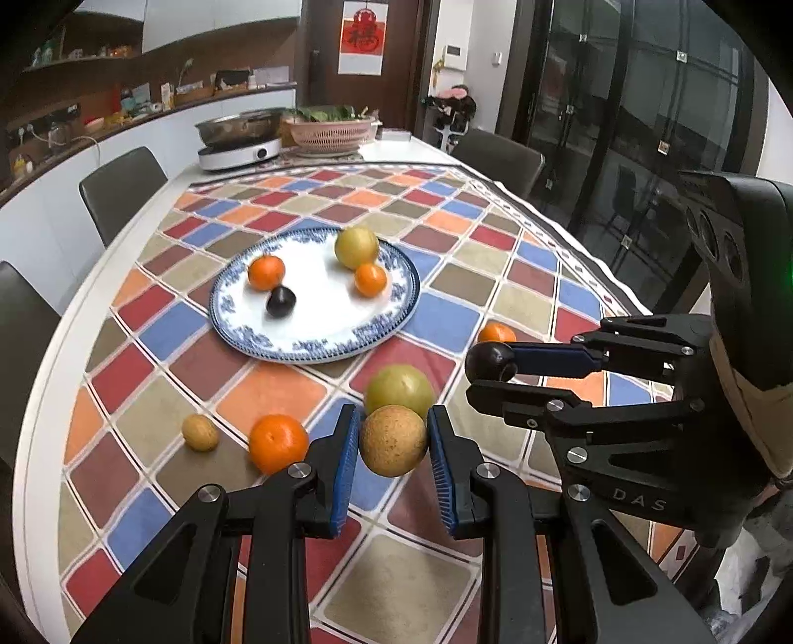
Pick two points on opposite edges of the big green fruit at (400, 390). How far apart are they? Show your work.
True span: about 4.4 cm
Edge pixels: (367, 387), (435, 395)
Span in pixels = sqrt((435 - 367)^2 + (395 - 387)^2) = 68 px
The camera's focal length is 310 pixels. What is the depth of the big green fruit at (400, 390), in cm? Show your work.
Distance = focal length * true span / span in pixels = 310 * 4.4 / 68 = 20.1 cm
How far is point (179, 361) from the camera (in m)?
0.227
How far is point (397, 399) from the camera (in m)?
0.184
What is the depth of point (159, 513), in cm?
13.6
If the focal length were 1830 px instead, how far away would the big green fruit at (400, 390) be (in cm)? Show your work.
Distance = focal length * true span / span in pixels = 1830 * 4.4 / 68 = 118.4 cm
